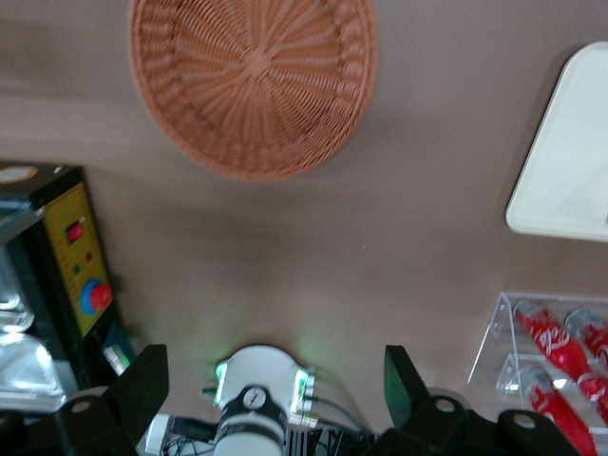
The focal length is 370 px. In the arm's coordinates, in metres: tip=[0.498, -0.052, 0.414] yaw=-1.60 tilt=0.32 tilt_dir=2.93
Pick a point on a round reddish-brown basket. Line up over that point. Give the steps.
Round reddish-brown basket: pixel (258, 85)
Going straight down, the gripper lands at: (311, 142)
Error right in the picture ≈ -0.071 m
Error up in the picture ≈ 0.071 m
Picture right, in the arm's axes = (cos(yaw), sin(yaw)) = (cos(-1.60), sin(-1.60)) = (-0.029, -1.000)
Picture up, in the arm's axes = (-sin(yaw), cos(yaw)) = (1.000, -0.029)
Move = error right × picture right + error up × picture up = -0.071 × (-0.029, -1.000) + 0.071 × (1.000, -0.029) = (0.073, 0.069) m
Goal = tip + move = (0.498, -0.052) + (0.073, 0.069) = (0.571, 0.017) m
Distance to move = √(0.073² + 0.069²) = 0.100 m
Lined up already (within 0.02 m)? 0.100 ≥ 0.02, so no
